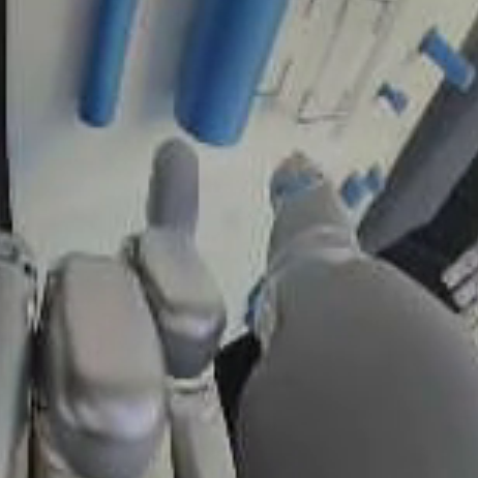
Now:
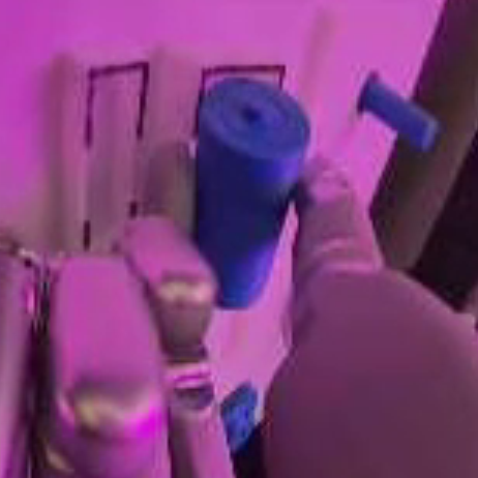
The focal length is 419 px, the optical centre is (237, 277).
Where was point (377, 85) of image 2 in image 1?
[434, 36]
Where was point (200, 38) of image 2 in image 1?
out of view
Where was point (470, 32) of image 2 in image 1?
out of view
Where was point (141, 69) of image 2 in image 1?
out of view
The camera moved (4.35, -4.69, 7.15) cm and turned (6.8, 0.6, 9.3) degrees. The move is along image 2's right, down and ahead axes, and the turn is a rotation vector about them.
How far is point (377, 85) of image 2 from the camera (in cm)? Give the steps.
In image 1: (434, 36)
Lens distortion: too large to triangulate
Depth by eye ~ 20.9 cm
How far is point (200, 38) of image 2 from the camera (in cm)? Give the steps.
In image 1: out of view, so can't triangulate
Depth by eye ~ 12.9 cm
